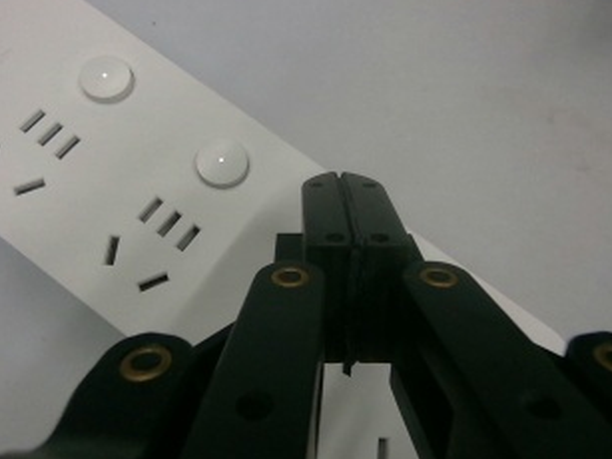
1. Work out how far the strip seen at 54,178 is from the camera's viewpoint.
approx. 11.6 cm
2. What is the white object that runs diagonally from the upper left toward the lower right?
It is a power strip with sockets and round buttons.
3. Of pixel 264,114 and pixel 311,168, which lies nearer to the camera?
pixel 311,168
4. Checking: how far is pixel 609,244 from my camera right now?
approx. 16.3 cm
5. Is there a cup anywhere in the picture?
No, there isn't one.
6. checking depth order, the round button seen at 222,162 or pixel 180,342 nearer the camera?
pixel 180,342
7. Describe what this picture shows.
A black robotic gripper with closed jaws is held over a white power strip lying on a plain pale surface.
